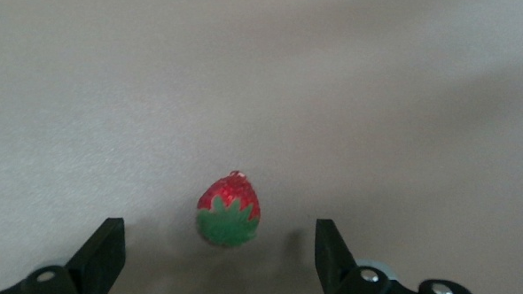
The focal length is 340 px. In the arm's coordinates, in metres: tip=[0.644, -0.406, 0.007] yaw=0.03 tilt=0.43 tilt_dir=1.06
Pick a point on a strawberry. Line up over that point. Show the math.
Strawberry: at (229, 210)
Spot straight below the gripper: (220, 228)
Gap right in the image ~ 0.003 m
Gap up in the image ~ 0.009 m
Image right, in the arm's axes = (cos(yaw), sin(yaw)) = (cos(0.03), sin(0.03)) = (1.000, 0.030)
Image up, in the arm's axes = (-sin(yaw), cos(yaw)) = (-0.030, 1.000)
Move = gap right * image right + gap up * image up = 0.003 * (1.000, 0.030) + 0.009 * (-0.030, 1.000) = (0.003, 0.009) m
New position = tip + move = (0.644, -0.406) + (0.003, 0.009) = (0.647, -0.397) m
Length of the move = sqrt(0.003**2 + 0.009**2) = 0.009 m
Already lined up (within 0.02 m)? 0.009 < 0.02, so yes
